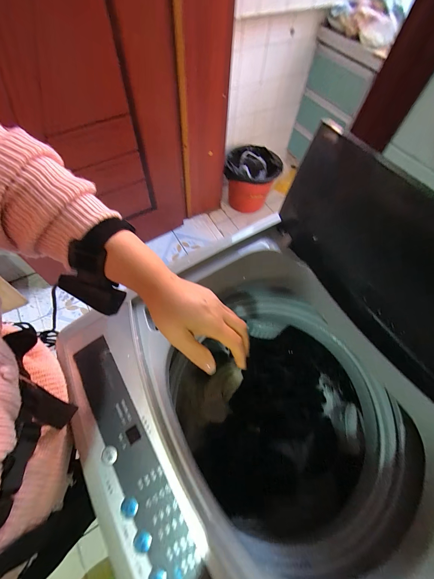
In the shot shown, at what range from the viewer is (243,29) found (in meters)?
1.126

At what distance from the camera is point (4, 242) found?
25.3cm

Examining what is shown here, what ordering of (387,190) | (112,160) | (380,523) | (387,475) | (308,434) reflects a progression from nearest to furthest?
(387,190)
(380,523)
(387,475)
(308,434)
(112,160)

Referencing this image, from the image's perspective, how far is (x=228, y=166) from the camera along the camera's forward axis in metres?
1.469

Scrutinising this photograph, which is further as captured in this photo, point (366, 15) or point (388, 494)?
point (366, 15)

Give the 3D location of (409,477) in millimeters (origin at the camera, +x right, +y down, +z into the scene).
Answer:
(280, 273, 365)

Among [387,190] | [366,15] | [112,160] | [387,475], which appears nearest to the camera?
[387,190]

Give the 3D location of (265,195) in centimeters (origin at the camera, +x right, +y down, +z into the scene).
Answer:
(30.9, -59.4, 159.4)

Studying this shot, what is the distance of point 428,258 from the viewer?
0.959 feet

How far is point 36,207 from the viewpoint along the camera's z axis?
228 mm

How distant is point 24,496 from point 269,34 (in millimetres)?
1729

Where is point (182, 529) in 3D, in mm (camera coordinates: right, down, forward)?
(-35, 245, 257)

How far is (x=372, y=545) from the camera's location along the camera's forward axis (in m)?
0.347

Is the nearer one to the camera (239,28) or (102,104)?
(102,104)

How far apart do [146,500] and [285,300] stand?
0.401 metres

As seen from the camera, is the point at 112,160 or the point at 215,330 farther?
the point at 112,160

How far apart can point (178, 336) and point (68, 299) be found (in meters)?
1.271

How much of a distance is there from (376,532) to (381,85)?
64.8 centimetres

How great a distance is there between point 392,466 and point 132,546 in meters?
0.394

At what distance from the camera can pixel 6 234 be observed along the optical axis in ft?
0.802

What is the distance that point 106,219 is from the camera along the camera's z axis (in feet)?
0.830

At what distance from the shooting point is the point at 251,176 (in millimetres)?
1452

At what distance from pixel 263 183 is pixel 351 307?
1241mm
